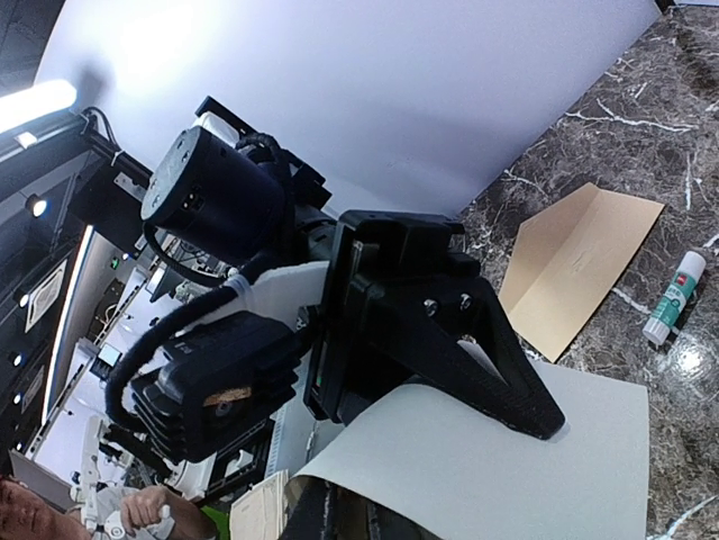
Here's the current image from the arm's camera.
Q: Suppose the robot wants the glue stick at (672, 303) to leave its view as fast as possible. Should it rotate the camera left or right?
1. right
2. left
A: 2
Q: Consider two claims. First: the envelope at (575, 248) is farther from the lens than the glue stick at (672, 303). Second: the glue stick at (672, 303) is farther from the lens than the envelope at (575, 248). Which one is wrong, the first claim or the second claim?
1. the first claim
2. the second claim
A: 2
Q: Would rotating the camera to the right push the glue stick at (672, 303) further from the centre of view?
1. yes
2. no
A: 2
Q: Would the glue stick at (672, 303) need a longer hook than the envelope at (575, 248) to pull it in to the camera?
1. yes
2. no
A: 2
